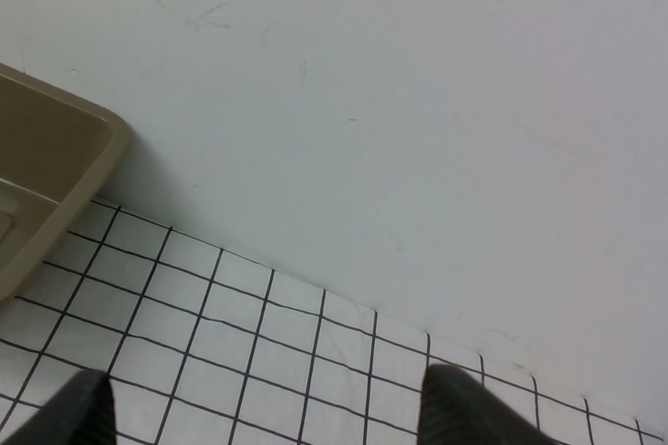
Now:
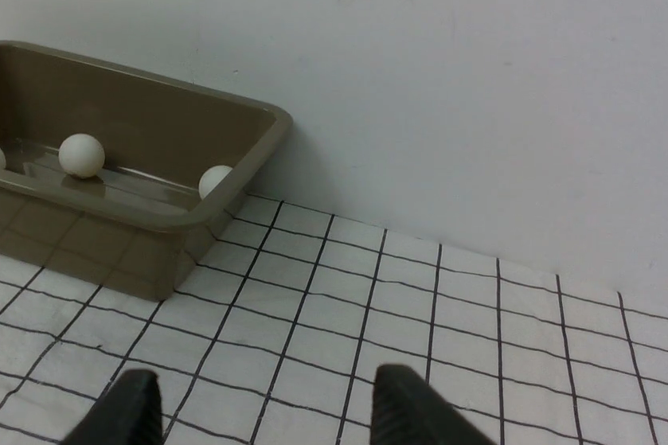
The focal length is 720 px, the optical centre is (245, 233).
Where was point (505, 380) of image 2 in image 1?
[303, 444]
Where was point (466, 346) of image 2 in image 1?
[274, 403]
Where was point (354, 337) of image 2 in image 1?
[166, 393]
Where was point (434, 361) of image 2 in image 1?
[240, 422]
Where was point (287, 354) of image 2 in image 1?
hidden
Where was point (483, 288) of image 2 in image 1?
[304, 329]
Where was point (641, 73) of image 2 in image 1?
[476, 156]
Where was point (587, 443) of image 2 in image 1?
out of view
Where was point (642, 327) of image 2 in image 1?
hidden
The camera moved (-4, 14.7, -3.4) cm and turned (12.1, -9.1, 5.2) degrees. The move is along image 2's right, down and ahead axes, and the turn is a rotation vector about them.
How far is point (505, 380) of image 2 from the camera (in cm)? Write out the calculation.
In image 1: (303, 444)
Lens distortion: small
Without the rotation = (303, 444) rotated by (-12.1, 9.1, -5.2) degrees = (461, 620)
Parallax in y = 620 − 380 = 240 px
Pixels from centre = 620 − 233 = 387 px
Depth = (focal length × move down − pixels from centre × move ahead) / parallax = (720 × 14.7 − 387 × (-3.4)) / 240 = (10584 − (-1315.8)) / 240 = 11899.8 / 240 = 49.6 cm
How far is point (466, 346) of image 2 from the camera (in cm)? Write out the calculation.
In image 1: (274, 403)
Lens distortion: small
Without the rotation = (274, 403) rotated by (-12.1, 9.1, -5.2) degrees = (422, 571)
Parallax in y = 571 − 346 = 225 px
Pixels from centre = 571 − 233 = 338 px
Depth = (focal length × move down − pixels from centre × move ahead) / parallax = (720 × 14.7 − 338 × (-3.4)) / 225 = (10584 − (-1149.2)) / 225 = 11733.2 / 225 = 52.1 cm
